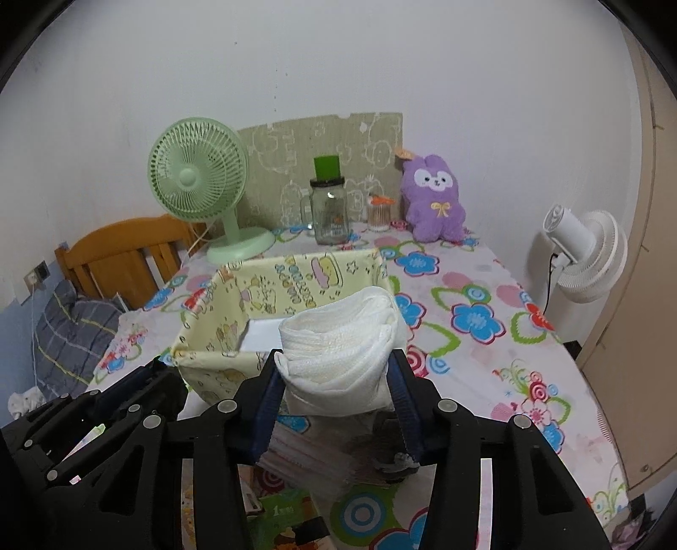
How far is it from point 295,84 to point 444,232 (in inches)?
19.11

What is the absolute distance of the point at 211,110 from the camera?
49.2 cm

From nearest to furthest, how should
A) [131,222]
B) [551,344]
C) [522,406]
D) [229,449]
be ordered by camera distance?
[229,449], [522,406], [551,344], [131,222]

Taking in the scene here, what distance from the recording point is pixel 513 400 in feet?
0.687

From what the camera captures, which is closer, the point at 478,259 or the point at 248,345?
the point at 248,345

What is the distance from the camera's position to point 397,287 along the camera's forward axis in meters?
0.400

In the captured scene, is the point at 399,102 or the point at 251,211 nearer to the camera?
the point at 399,102

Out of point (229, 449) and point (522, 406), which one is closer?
point (229, 449)

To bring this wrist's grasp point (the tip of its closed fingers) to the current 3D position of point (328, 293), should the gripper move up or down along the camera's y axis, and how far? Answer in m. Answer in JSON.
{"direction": "up", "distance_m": 0.032}

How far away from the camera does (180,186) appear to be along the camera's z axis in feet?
1.272

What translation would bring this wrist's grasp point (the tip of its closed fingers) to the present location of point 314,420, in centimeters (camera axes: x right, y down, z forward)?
(-2.3, 9.0, 10.0)

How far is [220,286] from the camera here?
28.4cm

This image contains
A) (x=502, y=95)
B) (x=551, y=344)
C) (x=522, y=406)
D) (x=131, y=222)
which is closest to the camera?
(x=522, y=406)

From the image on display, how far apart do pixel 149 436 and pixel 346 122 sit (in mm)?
647

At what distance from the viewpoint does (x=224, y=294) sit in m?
0.289

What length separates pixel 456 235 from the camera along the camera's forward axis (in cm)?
50.5

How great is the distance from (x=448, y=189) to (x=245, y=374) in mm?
523

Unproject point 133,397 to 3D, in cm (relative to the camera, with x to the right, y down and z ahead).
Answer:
(-11.0, 5.8, 10.0)

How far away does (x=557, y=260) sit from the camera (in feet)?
1.701

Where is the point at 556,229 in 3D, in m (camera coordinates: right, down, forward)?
(0.557, -0.154, 0.473)

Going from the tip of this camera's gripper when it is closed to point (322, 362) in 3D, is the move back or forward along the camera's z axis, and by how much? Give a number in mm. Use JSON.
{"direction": "back", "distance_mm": 24}

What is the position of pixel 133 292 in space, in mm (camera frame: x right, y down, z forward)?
(-787, 9, 782)

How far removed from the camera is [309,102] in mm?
494

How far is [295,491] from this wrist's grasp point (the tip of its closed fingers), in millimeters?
122

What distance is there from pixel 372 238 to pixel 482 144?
1.315ft

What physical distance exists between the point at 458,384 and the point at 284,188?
1.916 feet

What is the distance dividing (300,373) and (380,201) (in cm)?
49.5
